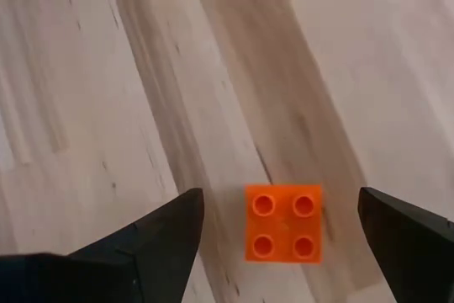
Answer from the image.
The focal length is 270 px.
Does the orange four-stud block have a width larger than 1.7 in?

No.

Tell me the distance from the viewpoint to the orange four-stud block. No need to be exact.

4 in.

